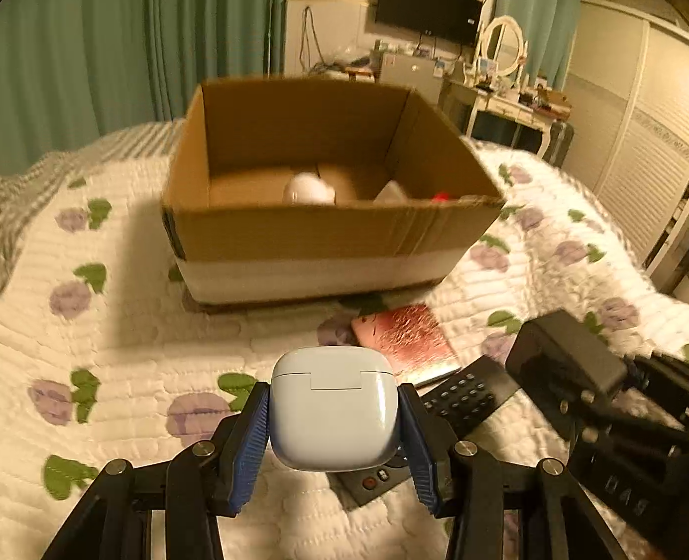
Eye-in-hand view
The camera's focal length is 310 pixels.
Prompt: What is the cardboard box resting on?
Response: A bed with a floral quilt

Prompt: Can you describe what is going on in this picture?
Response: A gripper is holding a small, pale, rounded case above a bed with a quilted floral cover. An open box with a few items inside sits on the bed, and a dark remote and a reddish flat item lie in front of it. Behind the bed are curtains, a dressing table with a mirror and a wall-mounted screen.

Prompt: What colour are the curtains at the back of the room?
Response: Teal green

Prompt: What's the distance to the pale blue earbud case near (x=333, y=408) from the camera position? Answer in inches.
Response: 3.5

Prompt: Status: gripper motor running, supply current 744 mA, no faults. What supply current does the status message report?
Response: The status message reports a supply current of 744 mA.

